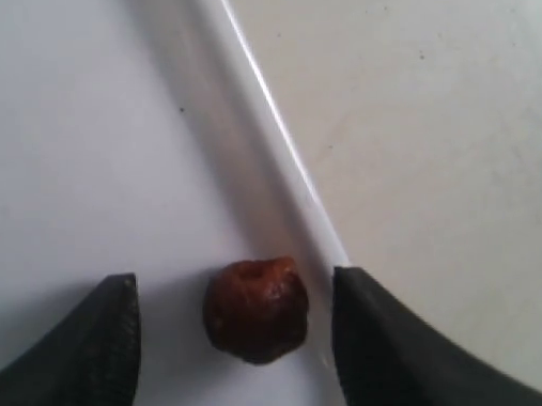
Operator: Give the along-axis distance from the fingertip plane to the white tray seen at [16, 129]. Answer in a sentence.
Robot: Moving straight along its axis, the tool tip reaches the level of the white tray seen at [16, 129] after 0.007 m.
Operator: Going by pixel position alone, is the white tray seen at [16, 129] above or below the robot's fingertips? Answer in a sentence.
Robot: In the picture, the white tray seen at [16, 129] is above the robot's fingertips.
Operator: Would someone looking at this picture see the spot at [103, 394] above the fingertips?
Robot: No.
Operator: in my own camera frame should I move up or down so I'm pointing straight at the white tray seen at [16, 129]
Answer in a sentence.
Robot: To line up on the white tray seen at [16, 129], the camera view shows the gripper should go up.
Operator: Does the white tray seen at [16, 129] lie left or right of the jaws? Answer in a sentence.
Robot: To center on the white tray seen at [16, 129], the arm must translate left.
